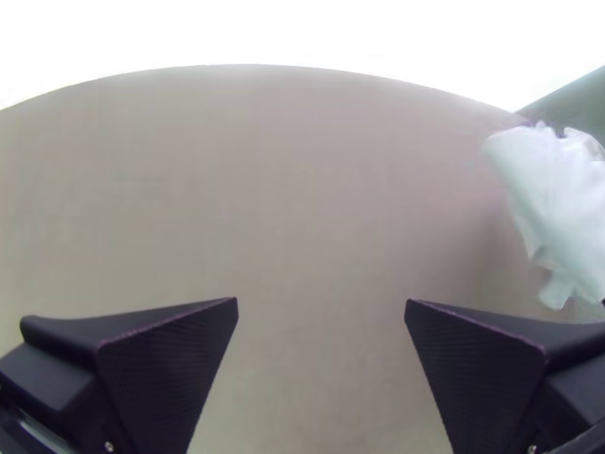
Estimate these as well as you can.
Question: I want to know how far the spot at (228, 247) is from the camera. Answer in cm. Answer in a sentence.
Answer: Looking through the camera, the spot at (228, 247) is about 26.6 cm away.

Question: How far is it from the spot at (228, 204) over to the spot at (485, 289)? Answer in cm. Answer in a sentence.
Answer: The straight-line distance between the spot at (228, 204) and the spot at (485, 289) is 38.5 cm.

Question: I want to know how far the spot at (228, 204) is from the camera. Answer in cm. Answer in a sentence.
Answer: The distance between the lens and the spot at (228, 204) is 27.5 cm.

